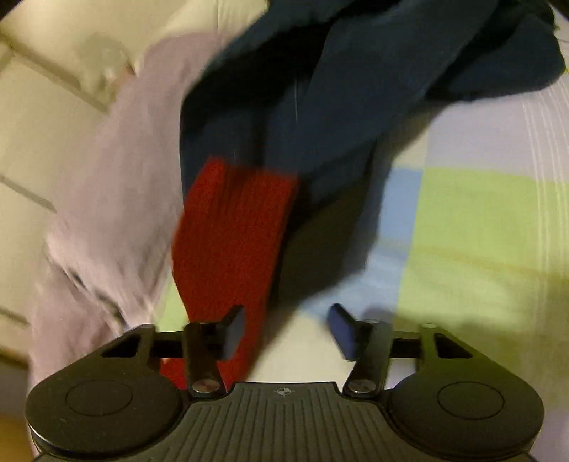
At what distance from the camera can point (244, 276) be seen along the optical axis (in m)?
0.21

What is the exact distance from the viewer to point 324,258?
0.740ft

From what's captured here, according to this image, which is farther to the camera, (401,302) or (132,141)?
(132,141)

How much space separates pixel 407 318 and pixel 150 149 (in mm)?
500

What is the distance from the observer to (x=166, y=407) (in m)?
0.05

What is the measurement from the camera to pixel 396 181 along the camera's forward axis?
21.4cm

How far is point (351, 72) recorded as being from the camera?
18.8cm

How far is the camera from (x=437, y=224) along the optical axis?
7.03 inches

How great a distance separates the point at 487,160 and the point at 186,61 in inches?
25.02

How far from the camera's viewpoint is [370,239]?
212 mm

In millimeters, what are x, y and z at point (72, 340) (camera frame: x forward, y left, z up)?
(408, 429, -183)

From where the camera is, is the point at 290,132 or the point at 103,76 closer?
the point at 290,132

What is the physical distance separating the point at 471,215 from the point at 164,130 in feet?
1.70

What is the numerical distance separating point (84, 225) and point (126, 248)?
14.5cm

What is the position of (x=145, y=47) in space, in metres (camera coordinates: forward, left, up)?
(0.850, 0.617, 0.944)

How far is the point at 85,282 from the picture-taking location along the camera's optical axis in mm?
429

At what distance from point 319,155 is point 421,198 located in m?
0.09

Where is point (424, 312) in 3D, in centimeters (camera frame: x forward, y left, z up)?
(16.5, -10.2, -4.3)

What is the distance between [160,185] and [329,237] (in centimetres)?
34.0

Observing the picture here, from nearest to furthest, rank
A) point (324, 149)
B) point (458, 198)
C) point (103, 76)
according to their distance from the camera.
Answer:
point (458, 198) < point (324, 149) < point (103, 76)

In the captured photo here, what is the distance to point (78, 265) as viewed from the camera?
42.7cm

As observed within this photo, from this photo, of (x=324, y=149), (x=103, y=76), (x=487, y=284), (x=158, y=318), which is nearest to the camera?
(x=487, y=284)

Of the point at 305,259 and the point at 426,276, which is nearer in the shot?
the point at 426,276
